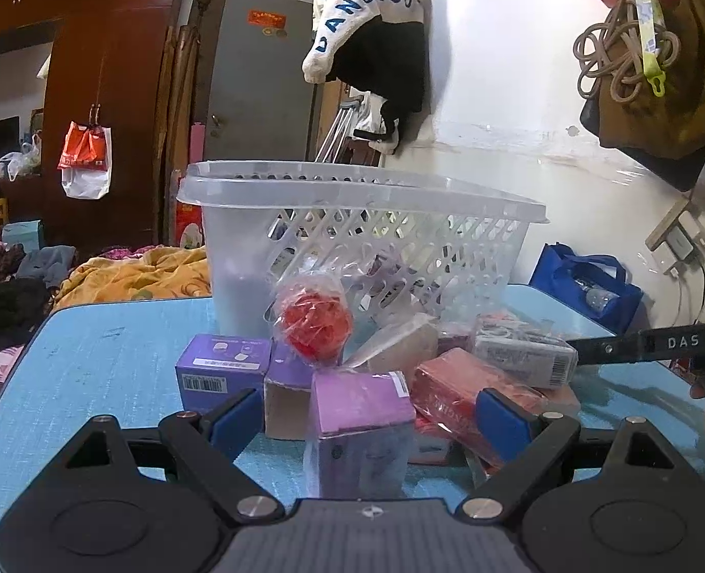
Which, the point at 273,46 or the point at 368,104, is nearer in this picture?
the point at 368,104

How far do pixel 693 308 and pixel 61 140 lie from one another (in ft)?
9.31

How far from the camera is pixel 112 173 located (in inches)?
74.96

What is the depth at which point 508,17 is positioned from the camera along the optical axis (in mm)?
885

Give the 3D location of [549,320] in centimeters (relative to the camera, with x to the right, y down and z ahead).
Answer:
(21.9, 3.6, 38.4)

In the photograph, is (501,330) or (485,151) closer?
(501,330)

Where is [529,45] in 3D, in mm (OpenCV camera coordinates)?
(488, -692, 836)

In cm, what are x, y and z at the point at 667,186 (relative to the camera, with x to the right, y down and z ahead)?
(62.4, -21.3, 55.0)

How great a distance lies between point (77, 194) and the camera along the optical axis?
1.79m

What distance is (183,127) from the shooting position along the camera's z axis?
2.27 meters

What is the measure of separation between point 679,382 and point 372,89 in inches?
50.63

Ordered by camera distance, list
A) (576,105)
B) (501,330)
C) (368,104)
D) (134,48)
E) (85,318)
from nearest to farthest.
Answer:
1. (501,330)
2. (85,318)
3. (576,105)
4. (368,104)
5. (134,48)

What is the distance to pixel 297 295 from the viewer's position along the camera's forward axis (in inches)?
7.69

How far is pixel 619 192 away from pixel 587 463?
2.701 feet

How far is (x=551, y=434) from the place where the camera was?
82 mm

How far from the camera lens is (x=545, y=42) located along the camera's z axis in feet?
2.58

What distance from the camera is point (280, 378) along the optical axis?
181 mm

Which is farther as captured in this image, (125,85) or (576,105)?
(125,85)

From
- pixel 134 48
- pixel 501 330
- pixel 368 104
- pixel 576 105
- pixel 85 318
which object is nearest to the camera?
pixel 501 330

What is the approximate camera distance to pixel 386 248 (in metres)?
0.25

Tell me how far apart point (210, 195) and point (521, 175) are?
953 millimetres

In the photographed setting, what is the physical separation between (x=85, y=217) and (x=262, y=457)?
7.904 ft

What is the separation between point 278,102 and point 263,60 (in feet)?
1.10
